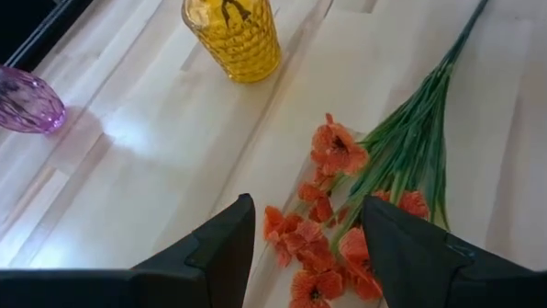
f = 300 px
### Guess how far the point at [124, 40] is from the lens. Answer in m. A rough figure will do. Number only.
0.38

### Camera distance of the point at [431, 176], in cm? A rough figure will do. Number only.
21

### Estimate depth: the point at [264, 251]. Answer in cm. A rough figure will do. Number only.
22

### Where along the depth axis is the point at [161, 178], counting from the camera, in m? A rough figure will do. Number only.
0.27

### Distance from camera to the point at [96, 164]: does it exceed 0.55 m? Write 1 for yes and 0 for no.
0

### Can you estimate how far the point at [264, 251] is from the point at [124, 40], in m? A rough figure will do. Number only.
0.32

